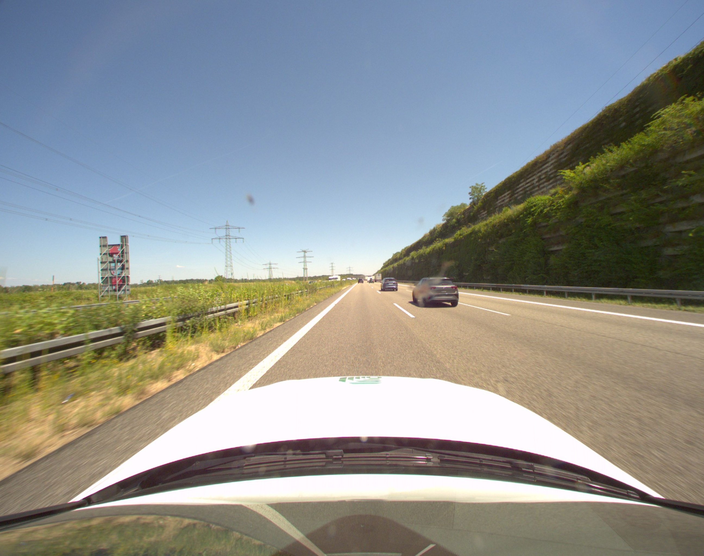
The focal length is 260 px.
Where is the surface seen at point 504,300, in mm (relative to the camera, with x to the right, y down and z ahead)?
(9068, 1449, 16162)

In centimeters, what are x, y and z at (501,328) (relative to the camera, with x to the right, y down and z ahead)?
(412, 147, 750)

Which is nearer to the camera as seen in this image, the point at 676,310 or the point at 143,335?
the point at 143,335

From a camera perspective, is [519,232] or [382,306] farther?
[519,232]

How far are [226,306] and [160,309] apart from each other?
84.5 inches

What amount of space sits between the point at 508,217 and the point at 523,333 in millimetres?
27508

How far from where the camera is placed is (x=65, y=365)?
3.49m

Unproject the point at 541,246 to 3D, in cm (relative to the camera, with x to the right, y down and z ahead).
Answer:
(1671, -267, 2387)

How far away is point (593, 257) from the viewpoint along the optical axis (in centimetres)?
1817

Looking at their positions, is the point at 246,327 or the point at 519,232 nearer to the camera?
the point at 246,327

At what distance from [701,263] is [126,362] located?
20846 millimetres

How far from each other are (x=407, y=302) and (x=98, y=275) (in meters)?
30.4

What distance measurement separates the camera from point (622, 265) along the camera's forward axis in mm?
15762

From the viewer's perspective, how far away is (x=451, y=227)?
65.7 meters

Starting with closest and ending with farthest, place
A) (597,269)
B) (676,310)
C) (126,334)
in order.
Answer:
1. (126,334)
2. (676,310)
3. (597,269)

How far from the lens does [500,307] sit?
494 inches

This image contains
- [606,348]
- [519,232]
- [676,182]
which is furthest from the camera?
[519,232]

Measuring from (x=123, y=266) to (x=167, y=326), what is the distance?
28.9 m

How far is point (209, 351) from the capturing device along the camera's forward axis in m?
5.68

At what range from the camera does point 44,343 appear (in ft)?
12.0

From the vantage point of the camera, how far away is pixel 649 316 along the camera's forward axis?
30.0 ft

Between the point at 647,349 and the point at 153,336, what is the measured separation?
1038 centimetres

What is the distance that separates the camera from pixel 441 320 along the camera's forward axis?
9.38m
